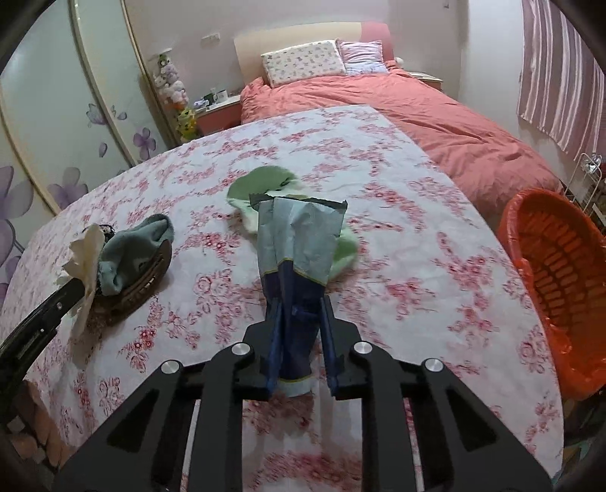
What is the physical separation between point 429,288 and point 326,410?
102 millimetres

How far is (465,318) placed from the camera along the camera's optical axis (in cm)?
12.3

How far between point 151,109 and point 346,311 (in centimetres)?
233.3

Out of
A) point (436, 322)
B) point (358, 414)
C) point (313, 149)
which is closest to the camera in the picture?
point (358, 414)

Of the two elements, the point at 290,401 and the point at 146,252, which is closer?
the point at 290,401

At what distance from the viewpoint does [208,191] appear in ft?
0.826

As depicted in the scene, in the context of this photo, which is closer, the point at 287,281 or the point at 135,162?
the point at 287,281

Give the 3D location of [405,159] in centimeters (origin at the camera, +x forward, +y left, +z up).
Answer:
(24.0, -11.8, 10.1)

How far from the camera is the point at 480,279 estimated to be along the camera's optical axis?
5.38 inches

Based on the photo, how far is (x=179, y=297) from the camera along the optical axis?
0.166 meters

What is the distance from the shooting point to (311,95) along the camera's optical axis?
1.277 meters

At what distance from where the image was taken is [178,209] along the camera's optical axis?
0.241 metres

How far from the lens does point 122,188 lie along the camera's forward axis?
0.327 meters

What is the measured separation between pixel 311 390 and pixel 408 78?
214.2cm

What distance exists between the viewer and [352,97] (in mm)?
1133

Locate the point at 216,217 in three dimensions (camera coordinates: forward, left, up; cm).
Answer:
(21.9, 8.6, 2.9)

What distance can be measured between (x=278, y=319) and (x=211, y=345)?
75 mm

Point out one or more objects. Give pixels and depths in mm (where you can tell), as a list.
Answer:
- brown woven dish [140,284]: 166 mm
- orange basket [557,273]
- red bed [417,114]: 941 mm
- grey-green sock [133,250]: 165 mm
- light green cloth [265,186]: 220 mm
